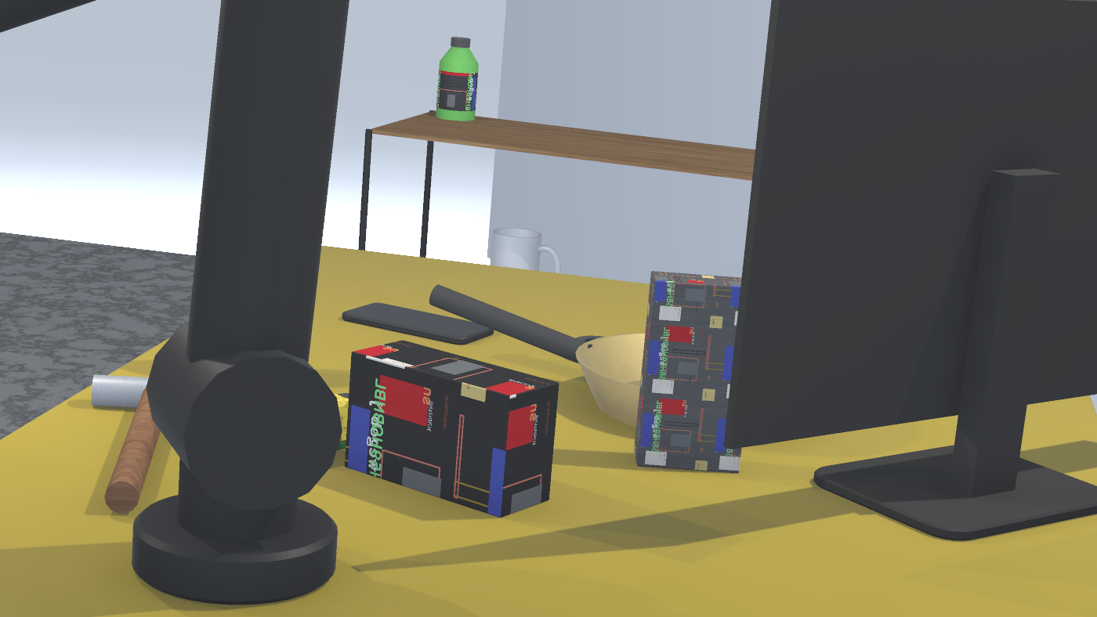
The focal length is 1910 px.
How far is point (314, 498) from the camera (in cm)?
147.3
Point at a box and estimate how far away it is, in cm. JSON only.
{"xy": [687, 373], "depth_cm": 160.1}
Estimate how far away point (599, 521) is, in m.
1.474
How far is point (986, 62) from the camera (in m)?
1.504
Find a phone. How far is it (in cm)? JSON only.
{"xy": [418, 323], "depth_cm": 201.5}
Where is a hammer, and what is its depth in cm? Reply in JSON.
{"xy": [135, 441], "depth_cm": 149.2}
